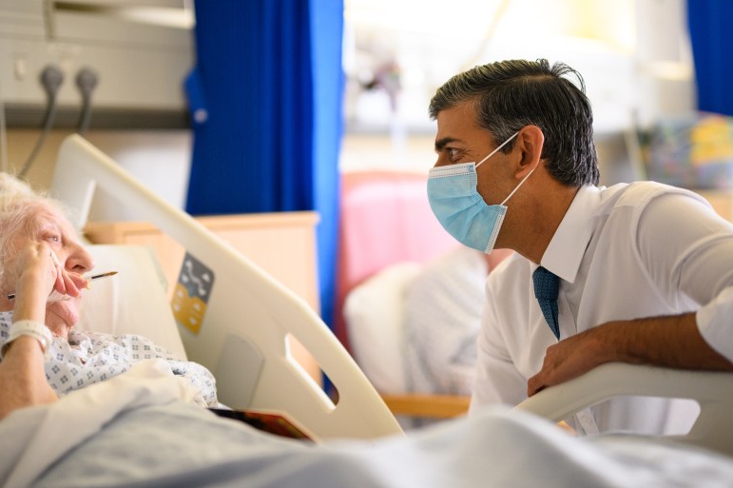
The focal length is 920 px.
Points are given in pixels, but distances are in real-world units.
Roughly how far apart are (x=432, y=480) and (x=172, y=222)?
3.97 ft

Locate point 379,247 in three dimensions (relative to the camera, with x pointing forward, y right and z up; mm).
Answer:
(3454, 50, -15)

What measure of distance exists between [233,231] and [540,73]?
1152 mm

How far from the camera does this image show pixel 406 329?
3.06m

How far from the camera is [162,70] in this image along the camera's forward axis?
125 inches

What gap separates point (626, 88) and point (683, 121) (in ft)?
1.30

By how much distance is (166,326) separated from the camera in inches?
79.7

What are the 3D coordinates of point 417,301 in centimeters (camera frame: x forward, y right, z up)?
(307, 17, -19)

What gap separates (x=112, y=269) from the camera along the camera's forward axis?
6.77ft

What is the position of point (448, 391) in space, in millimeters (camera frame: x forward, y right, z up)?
(2964, 264, -477)

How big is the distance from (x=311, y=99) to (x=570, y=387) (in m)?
1.73

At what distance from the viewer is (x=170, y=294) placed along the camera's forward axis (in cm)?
248

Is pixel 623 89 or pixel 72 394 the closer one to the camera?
pixel 72 394

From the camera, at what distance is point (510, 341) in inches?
77.2

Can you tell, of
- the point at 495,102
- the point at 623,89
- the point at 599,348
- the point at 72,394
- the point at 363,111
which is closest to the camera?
the point at 72,394

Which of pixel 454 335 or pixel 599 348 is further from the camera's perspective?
pixel 454 335

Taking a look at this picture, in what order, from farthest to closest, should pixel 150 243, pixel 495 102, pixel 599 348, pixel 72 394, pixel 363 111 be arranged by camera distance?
pixel 363 111
pixel 150 243
pixel 495 102
pixel 599 348
pixel 72 394

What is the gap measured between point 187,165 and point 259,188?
0.46 m

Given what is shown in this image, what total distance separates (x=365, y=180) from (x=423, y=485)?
2578 millimetres

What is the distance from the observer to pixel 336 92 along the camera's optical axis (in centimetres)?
312

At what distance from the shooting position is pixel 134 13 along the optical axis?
3.20 m

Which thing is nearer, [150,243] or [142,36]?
[150,243]

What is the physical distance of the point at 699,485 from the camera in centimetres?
104
